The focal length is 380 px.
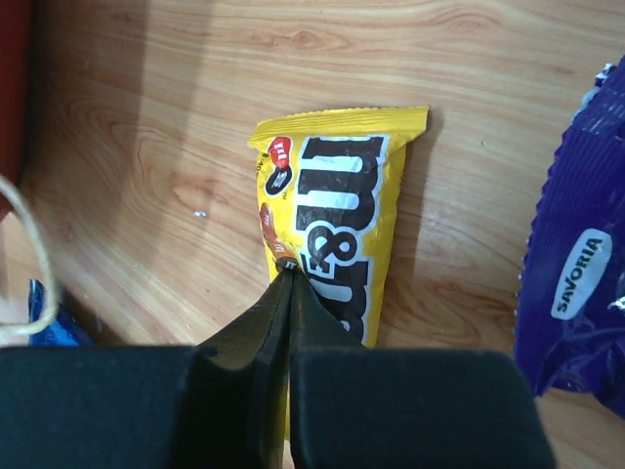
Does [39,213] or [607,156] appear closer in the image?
[607,156]

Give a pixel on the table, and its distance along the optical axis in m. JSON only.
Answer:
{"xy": [245, 88], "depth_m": 0.174}

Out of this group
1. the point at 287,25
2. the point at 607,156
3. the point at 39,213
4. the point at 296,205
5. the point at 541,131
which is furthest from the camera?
the point at 39,213

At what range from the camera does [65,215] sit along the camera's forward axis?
1.035ft

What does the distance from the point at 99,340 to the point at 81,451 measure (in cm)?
31.1

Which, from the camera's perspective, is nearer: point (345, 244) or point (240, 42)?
point (345, 244)

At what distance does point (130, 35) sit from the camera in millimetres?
231

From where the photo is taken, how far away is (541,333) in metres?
0.092

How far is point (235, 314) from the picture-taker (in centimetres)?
19.0

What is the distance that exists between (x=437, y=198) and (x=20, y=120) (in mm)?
347

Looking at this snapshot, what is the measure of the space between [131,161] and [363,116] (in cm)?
17.6

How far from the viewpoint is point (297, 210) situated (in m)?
0.125

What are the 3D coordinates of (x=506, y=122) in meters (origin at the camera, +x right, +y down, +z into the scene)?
(0.057, -0.032, 0.109)

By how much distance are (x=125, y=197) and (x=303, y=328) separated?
20.6 centimetres

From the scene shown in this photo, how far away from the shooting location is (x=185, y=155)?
206 mm

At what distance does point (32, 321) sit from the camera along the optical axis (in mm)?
320

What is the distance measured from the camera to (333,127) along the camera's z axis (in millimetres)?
128

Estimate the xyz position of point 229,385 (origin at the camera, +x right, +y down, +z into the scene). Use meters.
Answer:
(-0.009, 0.018, 0.044)
